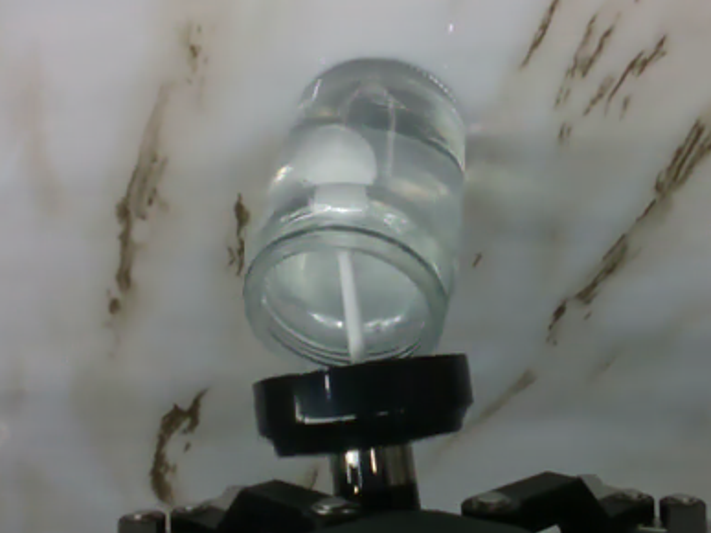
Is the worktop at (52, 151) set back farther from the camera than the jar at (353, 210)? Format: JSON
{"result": true}
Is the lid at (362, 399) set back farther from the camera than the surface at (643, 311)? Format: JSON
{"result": false}
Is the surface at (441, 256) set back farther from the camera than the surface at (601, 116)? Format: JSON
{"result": false}
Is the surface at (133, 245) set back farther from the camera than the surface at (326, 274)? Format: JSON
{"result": true}
